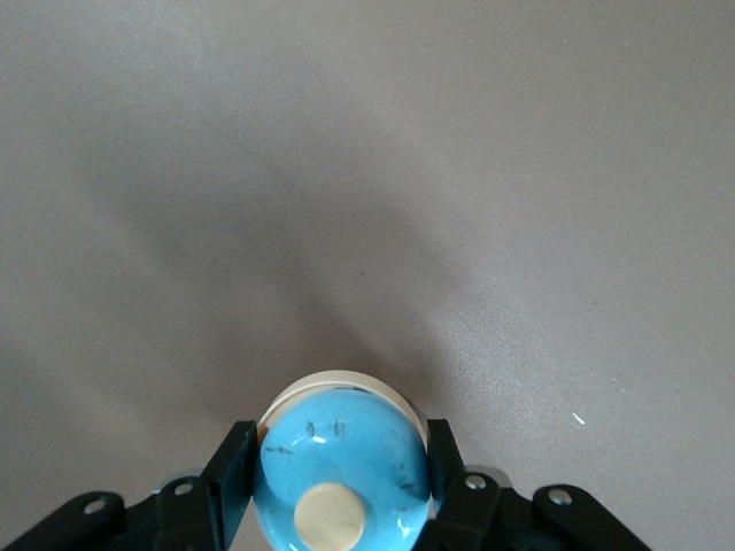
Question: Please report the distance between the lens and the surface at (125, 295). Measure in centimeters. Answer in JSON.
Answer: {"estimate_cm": 17.7}

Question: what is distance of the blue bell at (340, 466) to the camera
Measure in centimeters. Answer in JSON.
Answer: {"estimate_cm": 13.2}

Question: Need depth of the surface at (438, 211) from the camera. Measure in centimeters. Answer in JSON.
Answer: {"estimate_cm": 17.5}

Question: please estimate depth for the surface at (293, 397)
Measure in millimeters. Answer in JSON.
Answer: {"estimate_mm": 159}

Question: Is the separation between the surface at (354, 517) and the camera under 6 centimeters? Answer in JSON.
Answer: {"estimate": false}

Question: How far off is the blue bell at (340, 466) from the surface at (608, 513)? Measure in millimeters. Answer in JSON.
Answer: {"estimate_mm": 71}

